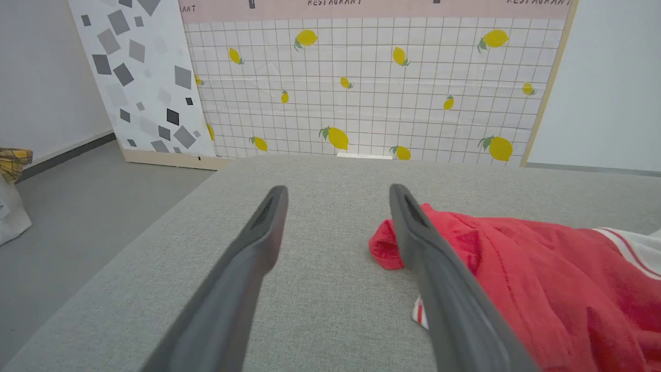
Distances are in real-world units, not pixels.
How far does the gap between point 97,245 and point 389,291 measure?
1.05 m

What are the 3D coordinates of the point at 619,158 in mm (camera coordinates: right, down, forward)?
(1194, -110, 1012)

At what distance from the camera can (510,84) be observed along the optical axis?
81.1cm

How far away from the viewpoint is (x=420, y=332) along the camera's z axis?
214mm

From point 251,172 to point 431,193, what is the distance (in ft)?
1.01

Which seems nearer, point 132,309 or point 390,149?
point 132,309

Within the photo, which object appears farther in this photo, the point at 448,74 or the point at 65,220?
the point at 65,220

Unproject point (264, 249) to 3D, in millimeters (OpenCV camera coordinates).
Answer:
(-20, 20, 81)

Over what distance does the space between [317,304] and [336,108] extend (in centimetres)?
83.0

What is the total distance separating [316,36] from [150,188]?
0.96 m

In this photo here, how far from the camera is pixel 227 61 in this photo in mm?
951

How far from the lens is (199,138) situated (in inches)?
45.71

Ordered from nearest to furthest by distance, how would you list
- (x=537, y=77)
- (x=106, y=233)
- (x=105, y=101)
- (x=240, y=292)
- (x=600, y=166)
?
(x=240, y=292), (x=537, y=77), (x=106, y=233), (x=600, y=166), (x=105, y=101)

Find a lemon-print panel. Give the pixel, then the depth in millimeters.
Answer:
(362,89), 910 millimeters

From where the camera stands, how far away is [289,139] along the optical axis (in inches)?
42.23

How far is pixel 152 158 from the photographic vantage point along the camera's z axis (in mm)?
1297

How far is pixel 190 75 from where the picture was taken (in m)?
1.01

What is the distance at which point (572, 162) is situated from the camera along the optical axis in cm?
105.9
